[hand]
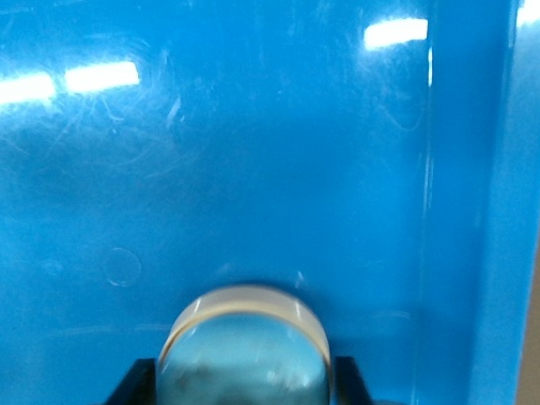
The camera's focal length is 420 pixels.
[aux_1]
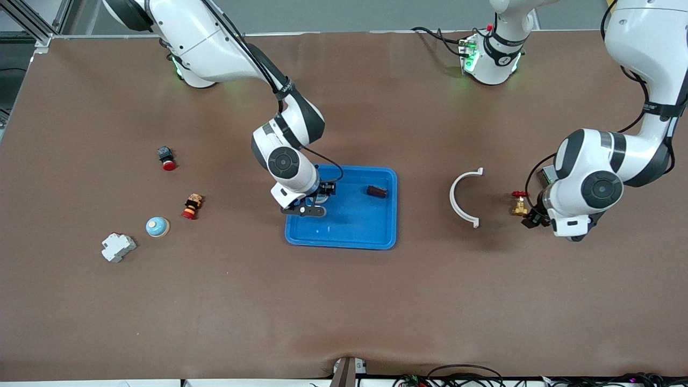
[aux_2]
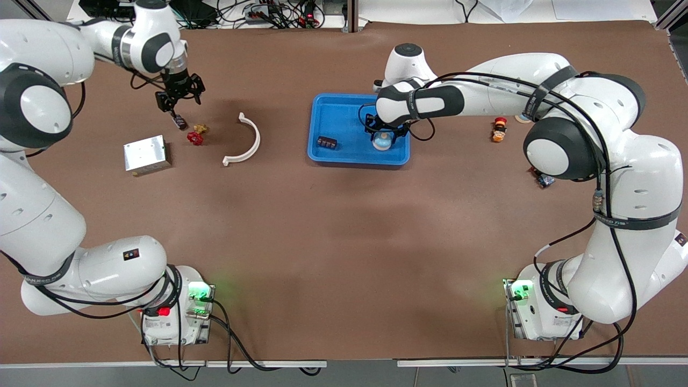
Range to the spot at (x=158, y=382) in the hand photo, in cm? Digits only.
13.5

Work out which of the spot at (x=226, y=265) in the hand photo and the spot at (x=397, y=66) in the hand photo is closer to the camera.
spot at (x=397, y=66) in the hand photo

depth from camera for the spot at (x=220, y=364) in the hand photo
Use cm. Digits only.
12.2

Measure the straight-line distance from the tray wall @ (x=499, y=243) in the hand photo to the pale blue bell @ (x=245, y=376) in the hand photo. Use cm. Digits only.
8.2

